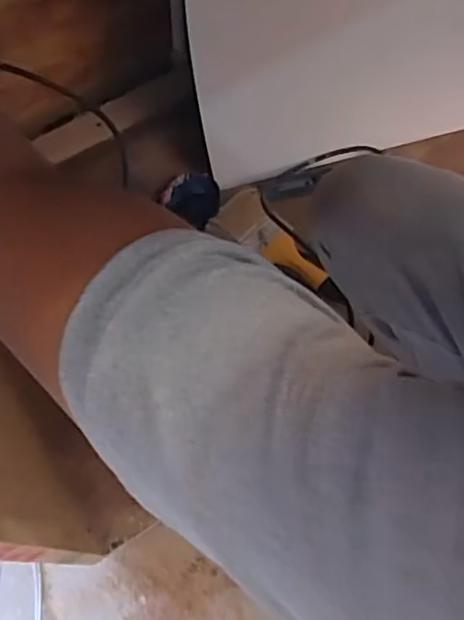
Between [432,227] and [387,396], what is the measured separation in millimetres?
356

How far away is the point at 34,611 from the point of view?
712 mm

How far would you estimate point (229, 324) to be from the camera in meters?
0.169

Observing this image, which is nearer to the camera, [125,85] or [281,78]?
[281,78]

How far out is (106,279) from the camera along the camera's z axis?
18.2cm

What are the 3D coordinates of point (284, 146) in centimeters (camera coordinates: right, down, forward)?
(7.4, -22.9, 84.9)

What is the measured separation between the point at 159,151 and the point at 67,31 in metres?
0.194

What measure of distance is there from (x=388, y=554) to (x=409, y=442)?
2.4 cm

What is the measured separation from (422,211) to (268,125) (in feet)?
1.326

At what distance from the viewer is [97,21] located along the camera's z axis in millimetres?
813

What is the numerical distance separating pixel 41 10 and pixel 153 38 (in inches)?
6.79

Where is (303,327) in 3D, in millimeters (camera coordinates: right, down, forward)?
(20, 5, 173)

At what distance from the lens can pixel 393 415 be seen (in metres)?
0.143

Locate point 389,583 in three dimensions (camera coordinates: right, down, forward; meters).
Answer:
(0.033, 0.057, 0.127)

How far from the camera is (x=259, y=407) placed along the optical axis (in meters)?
0.155

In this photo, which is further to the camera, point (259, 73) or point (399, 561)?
point (259, 73)

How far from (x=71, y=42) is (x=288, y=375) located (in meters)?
0.796

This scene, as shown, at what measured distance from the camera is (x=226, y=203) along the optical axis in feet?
2.647

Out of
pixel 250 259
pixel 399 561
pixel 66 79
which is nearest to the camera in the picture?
pixel 399 561

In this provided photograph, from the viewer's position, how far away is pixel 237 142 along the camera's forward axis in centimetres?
83.9

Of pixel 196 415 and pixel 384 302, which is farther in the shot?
pixel 384 302

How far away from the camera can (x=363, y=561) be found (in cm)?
12.9

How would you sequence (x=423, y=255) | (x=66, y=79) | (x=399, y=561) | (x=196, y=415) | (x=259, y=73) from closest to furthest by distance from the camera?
(x=399, y=561) → (x=196, y=415) → (x=423, y=255) → (x=259, y=73) → (x=66, y=79)
